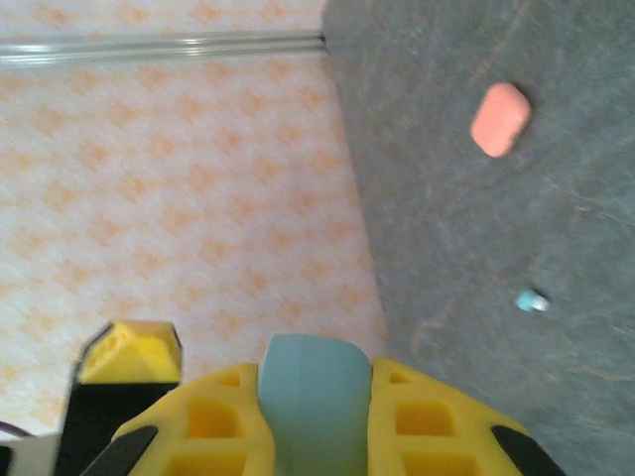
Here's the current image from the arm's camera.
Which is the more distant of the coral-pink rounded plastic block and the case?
The coral-pink rounded plastic block
